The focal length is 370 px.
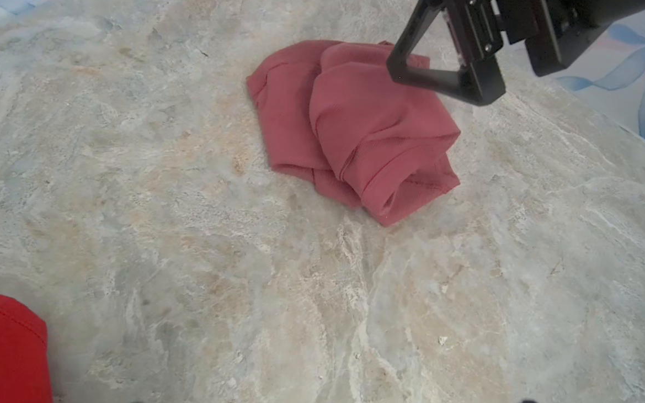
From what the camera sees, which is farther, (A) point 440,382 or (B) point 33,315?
(A) point 440,382

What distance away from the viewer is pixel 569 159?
42.3cm

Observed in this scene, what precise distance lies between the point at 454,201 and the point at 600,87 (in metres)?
0.34

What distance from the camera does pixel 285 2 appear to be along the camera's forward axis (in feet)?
1.57

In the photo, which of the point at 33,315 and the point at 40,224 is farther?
the point at 40,224

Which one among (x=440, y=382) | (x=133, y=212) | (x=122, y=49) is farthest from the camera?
(x=122, y=49)

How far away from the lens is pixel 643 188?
0.42 meters

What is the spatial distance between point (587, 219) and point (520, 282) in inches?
4.70

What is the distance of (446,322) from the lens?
0.32m

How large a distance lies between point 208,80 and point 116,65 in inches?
3.66

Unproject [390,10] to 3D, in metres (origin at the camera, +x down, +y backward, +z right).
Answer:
(-0.241, -0.501, 0.092)

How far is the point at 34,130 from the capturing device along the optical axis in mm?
347

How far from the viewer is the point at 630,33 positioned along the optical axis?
1.508ft

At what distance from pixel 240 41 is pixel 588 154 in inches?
16.89

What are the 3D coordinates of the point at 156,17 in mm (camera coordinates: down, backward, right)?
(-197, -434, -189)

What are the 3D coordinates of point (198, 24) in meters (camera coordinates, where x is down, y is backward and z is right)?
(-0.192, -0.439, -0.143)

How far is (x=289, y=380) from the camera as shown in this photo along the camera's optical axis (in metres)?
0.28

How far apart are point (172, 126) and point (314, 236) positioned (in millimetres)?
173

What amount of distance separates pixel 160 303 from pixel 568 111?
501mm

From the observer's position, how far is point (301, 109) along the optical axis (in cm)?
36.5

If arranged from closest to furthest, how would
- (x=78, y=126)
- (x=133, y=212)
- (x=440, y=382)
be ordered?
(x=440, y=382), (x=133, y=212), (x=78, y=126)

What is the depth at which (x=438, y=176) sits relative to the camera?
0.35m

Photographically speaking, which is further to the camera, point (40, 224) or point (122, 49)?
point (122, 49)
